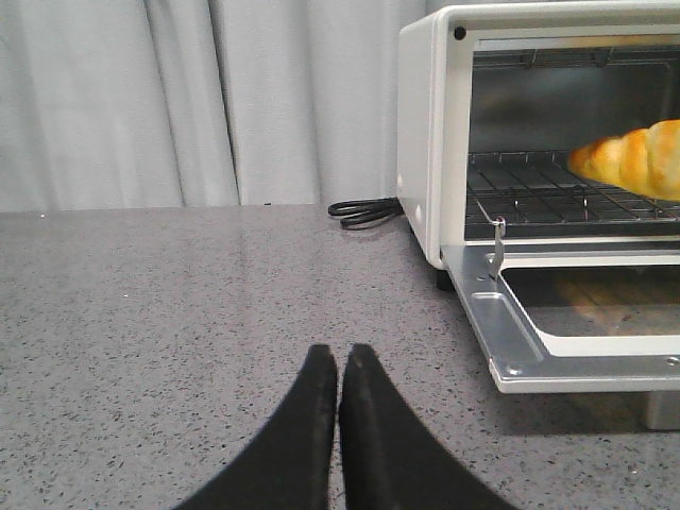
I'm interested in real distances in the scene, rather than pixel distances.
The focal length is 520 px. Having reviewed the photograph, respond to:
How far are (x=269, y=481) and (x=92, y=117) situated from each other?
67.9cm

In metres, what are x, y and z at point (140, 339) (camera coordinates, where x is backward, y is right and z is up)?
(-0.356, -0.135, -0.071)

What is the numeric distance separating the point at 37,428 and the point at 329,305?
7.82 inches

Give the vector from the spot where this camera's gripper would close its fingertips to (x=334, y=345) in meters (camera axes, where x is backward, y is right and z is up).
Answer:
(-0.224, -0.004, -0.040)

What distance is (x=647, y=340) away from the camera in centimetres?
26.2

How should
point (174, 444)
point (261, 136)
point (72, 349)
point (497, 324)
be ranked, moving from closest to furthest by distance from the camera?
point (174, 444), point (497, 324), point (72, 349), point (261, 136)

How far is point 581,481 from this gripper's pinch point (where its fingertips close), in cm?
16.9

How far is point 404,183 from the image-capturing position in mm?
510

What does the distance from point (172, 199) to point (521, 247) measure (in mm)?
463

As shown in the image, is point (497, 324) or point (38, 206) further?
point (38, 206)

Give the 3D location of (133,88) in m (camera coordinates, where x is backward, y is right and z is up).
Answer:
(-0.636, -0.250, 0.175)

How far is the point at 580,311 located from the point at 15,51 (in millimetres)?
669

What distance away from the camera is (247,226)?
0.59 metres

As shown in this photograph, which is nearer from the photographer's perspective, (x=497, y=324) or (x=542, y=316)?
(x=497, y=324)

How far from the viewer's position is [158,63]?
2.081 ft

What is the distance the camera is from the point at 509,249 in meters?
0.37

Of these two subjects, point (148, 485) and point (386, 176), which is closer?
point (148, 485)

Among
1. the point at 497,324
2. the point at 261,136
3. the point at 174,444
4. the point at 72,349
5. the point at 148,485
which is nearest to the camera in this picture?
the point at 148,485

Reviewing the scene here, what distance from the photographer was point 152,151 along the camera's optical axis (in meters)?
0.66

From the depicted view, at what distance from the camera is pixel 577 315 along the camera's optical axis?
367 millimetres

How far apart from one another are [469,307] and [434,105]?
13.7 cm

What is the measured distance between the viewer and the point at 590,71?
50.0 centimetres

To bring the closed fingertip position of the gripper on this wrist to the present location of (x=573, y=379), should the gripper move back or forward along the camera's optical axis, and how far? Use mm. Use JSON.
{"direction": "forward", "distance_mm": 117}

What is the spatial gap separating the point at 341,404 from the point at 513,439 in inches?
7.43

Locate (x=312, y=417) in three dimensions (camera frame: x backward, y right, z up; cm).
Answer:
(-8.2, -0.4, -2.8)

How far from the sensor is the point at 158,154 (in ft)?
2.16

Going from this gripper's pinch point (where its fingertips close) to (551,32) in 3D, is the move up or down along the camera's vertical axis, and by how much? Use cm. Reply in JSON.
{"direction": "up", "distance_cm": 16.1}
